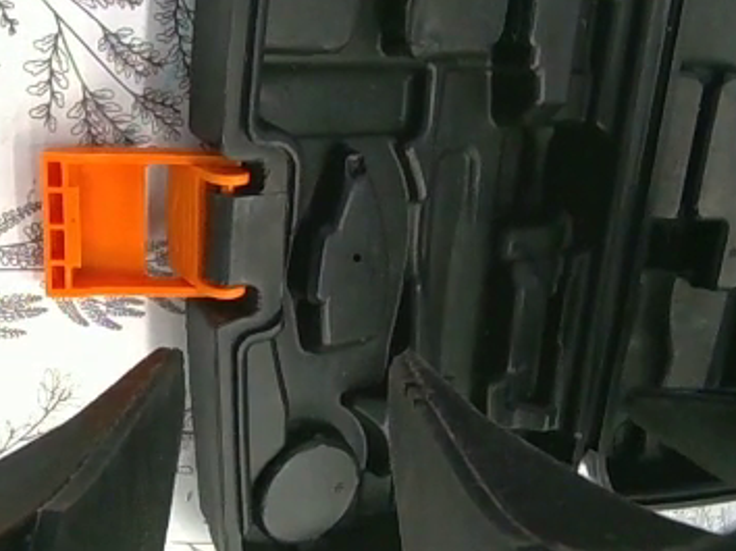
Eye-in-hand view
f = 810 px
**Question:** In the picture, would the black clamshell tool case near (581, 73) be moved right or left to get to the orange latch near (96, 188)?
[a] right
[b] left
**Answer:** b

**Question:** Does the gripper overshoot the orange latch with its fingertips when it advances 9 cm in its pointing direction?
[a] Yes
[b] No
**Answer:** a

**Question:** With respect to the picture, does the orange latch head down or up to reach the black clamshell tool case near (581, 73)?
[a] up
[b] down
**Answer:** a

